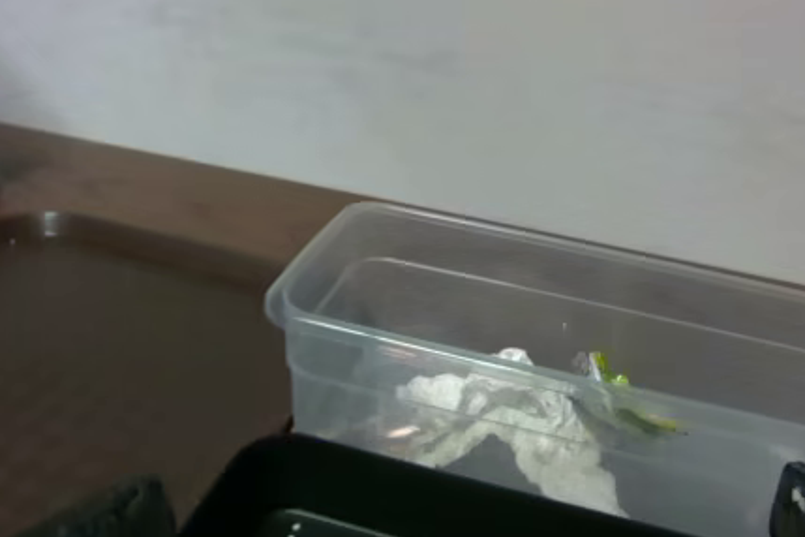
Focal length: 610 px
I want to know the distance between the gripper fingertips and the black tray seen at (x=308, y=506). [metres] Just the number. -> 0.209
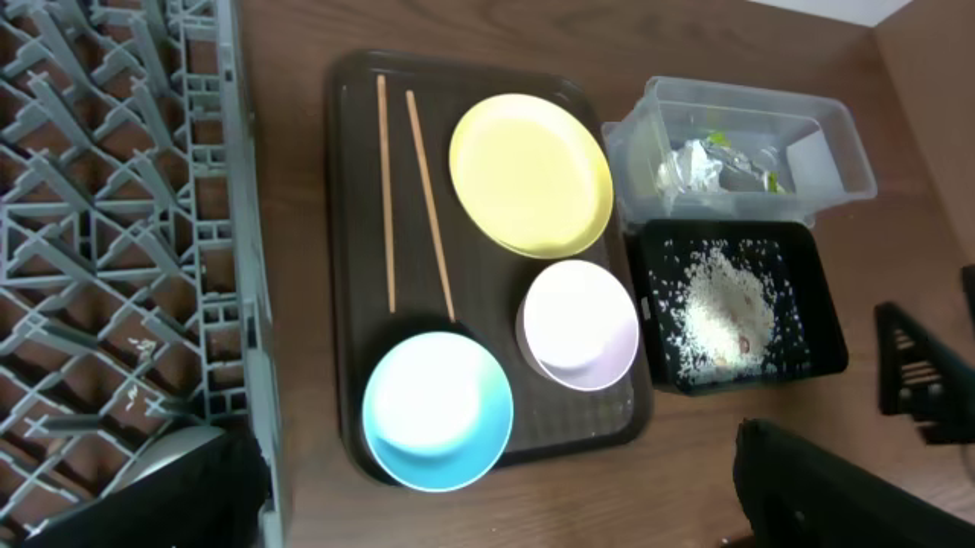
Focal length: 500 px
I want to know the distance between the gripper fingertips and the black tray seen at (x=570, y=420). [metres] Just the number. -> 0.397
